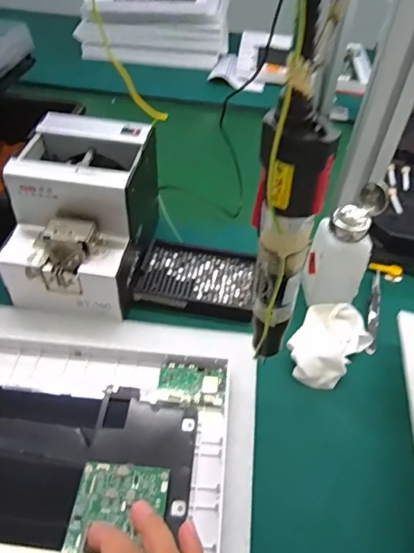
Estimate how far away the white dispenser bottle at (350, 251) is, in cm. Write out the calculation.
Opposite edges: (368, 183), (329, 303)
Physical size ≈ 13.6 cm
Size in the image = √((368 - 329)² + (303 - 183)²) = 126 px
Focal length ≈ 450 px
Distance = focal length × physical size / size in the image = 450 × 13.6 / 126 = 48.6 cm
